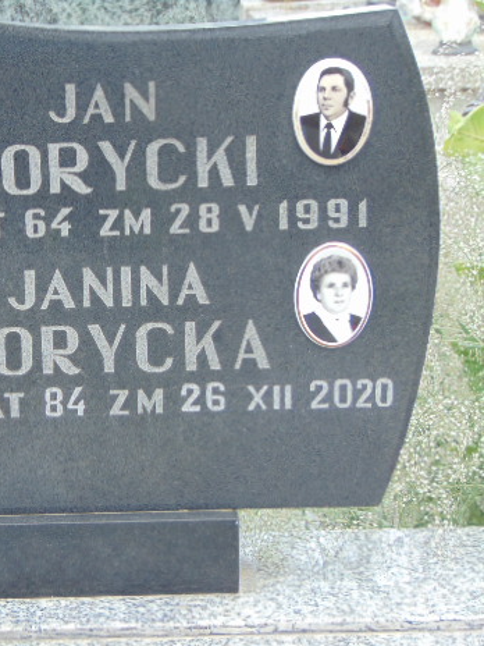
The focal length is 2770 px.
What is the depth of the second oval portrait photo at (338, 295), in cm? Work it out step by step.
Edges: (333, 242), (333, 347)
Real size ≈ 11.7 cm
Size in pixels = 347 - 242 = 105 px
Depth = focal length × real size / size in pixels = 2770 × 11.7 / 105 = 308.7 cm
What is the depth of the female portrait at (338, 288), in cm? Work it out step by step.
Edges: (333, 242), (333, 347)
Real size ≈ 11.7 cm
Size in pixels = 347 - 242 = 105 px
Depth = focal length × real size / size in pixels = 2770 × 11.7 / 105 = 308.7 cm
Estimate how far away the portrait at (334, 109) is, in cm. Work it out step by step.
Edges: (332, 66), (332, 159)
Real size ≈ 10.4 cm
Size in pixels = 159 - 66 = 93 px
Depth = focal length × real size / size in pixels = 2770 × 10.4 / 93 = 309.8 cm
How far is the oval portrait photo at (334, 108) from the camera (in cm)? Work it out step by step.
Edges: (332, 65), (332, 162)
Real size ≈ 10.8 cm
Size in pixels = 162 - 65 = 97 px
Depth = focal length × real size / size in pixels = 2770 × 10.8 / 97 = 308.4 cm
